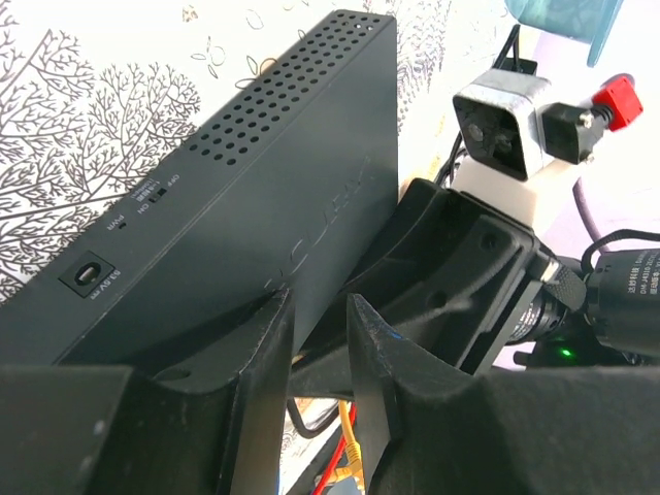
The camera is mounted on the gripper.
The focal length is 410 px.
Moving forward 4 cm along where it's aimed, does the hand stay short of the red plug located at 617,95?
Yep.
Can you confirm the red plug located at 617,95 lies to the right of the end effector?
Yep.
